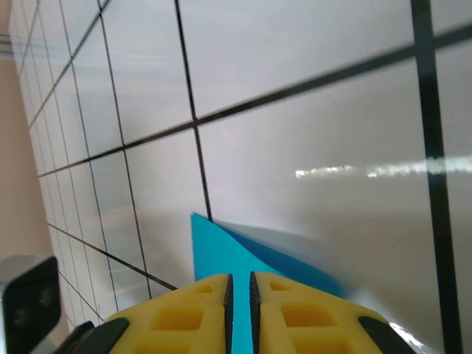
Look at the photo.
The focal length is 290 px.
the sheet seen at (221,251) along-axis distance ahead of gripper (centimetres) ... 4.5
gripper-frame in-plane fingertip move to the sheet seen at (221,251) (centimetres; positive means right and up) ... [-0.9, -2.3]
